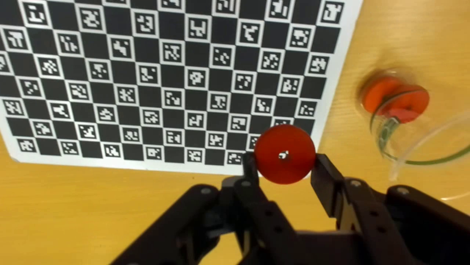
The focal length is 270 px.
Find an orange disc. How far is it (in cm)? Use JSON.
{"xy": [284, 147], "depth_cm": 15.7}
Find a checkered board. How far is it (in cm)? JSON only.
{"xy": [149, 84], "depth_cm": 22.9}
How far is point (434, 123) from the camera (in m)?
0.27
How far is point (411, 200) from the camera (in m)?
0.11
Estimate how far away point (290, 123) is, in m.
0.25
